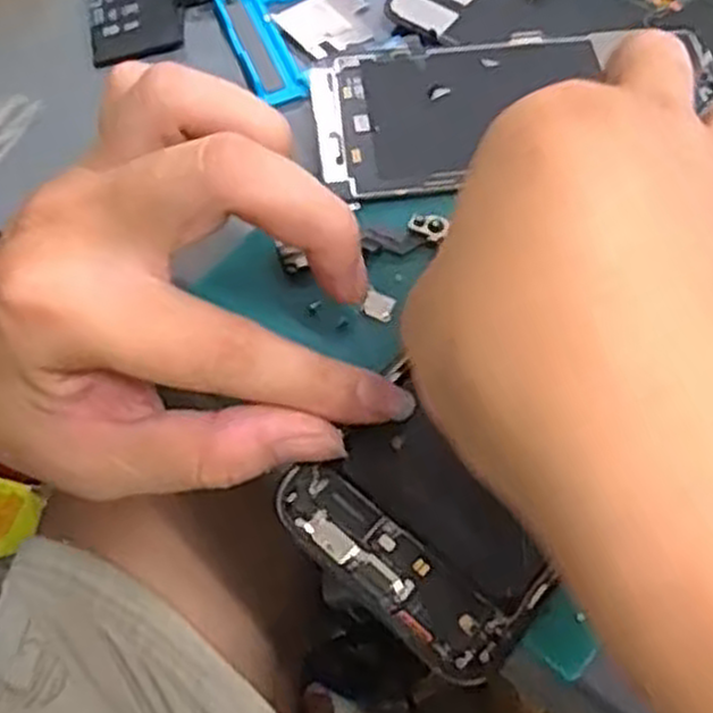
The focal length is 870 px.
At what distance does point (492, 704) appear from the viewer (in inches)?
35.63

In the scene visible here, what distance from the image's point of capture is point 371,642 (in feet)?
2.373

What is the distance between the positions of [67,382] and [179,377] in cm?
3.2

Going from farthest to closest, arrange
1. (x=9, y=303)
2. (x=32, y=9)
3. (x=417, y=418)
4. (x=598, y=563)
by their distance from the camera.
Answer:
(x=32, y=9), (x=417, y=418), (x=9, y=303), (x=598, y=563)

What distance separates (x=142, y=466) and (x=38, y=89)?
19.0cm

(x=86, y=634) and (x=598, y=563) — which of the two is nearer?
(x=598, y=563)

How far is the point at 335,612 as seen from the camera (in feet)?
2.360

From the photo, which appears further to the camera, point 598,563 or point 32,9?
point 32,9

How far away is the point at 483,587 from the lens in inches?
9.16

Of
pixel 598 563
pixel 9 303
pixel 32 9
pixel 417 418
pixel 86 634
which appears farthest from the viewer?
pixel 86 634

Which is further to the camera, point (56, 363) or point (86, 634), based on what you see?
point (86, 634)

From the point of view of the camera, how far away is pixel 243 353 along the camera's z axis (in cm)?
23.2

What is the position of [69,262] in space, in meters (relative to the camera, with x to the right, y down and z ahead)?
(-0.072, -0.025, 0.226)

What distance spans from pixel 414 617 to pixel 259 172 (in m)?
0.122

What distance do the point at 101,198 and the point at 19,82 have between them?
0.164 m

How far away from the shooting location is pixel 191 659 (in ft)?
1.554

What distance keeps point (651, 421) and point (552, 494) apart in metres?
0.018

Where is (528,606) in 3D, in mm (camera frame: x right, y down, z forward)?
(45, 64, 228)

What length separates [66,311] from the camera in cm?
22.4

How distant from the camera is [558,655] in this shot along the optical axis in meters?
0.231

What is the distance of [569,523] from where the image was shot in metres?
0.125

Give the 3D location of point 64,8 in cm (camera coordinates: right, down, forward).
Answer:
(-12.6, -15.2, 37.4)

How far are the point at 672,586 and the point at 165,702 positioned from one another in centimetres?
39.5
